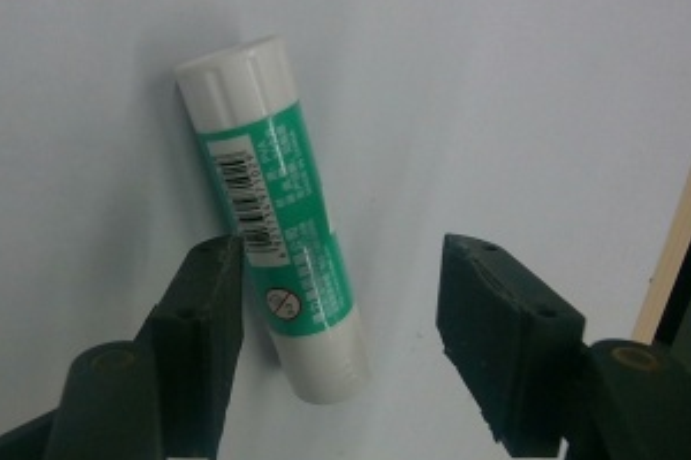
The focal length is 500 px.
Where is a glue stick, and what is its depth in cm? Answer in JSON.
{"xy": [238, 86], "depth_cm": 10.2}
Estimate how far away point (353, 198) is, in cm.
15.4
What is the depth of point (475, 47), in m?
0.162
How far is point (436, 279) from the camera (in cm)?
18.2
